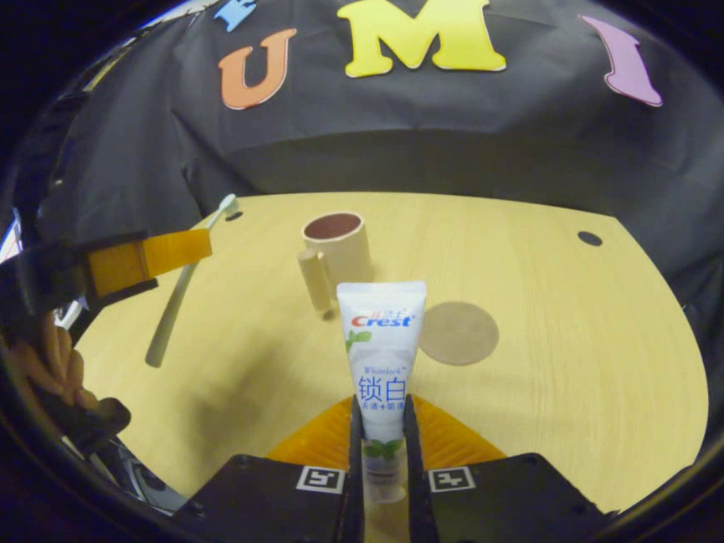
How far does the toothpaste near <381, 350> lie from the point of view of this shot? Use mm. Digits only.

111

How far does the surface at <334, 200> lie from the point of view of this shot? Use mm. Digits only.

622

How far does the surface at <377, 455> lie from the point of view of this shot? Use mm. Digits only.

110

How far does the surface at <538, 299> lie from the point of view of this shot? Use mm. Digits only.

287

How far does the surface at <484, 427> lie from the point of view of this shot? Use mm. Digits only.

178

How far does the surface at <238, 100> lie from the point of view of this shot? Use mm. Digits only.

591

